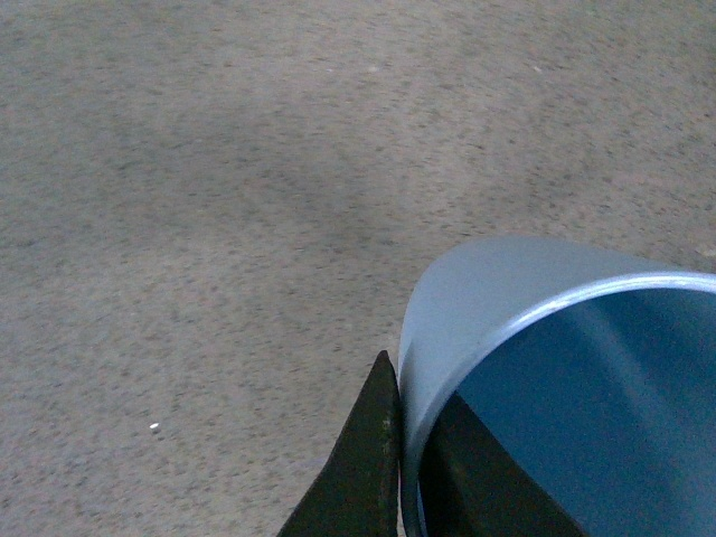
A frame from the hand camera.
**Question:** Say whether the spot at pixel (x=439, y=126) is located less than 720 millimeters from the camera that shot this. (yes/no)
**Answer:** Yes.

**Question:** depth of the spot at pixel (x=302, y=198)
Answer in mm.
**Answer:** Roughly 286 millimeters.

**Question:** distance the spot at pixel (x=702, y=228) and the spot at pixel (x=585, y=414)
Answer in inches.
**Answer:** Roughly 8 inches.

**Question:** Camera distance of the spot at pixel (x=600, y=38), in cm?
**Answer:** That's 30 centimeters.

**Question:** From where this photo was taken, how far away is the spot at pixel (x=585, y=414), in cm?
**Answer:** The depth is 14 centimeters.

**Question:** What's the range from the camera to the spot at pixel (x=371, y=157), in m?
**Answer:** Looks like 0.29 meters.

